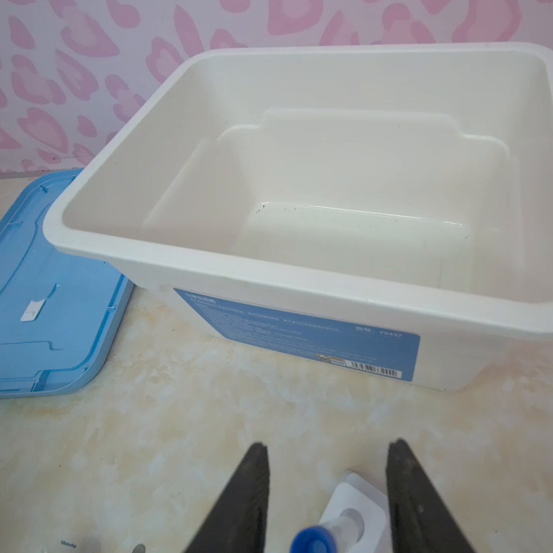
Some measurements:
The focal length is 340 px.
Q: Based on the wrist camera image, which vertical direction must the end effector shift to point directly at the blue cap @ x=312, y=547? down
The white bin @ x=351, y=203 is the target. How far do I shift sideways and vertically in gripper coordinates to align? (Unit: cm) 3.8 to the right, 3.0 down
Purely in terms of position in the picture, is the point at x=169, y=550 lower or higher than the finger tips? lower
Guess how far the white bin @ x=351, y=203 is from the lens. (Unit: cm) 41.0
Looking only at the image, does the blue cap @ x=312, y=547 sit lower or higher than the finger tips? lower
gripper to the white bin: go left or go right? right
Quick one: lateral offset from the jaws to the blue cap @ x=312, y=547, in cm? 0.3 to the left
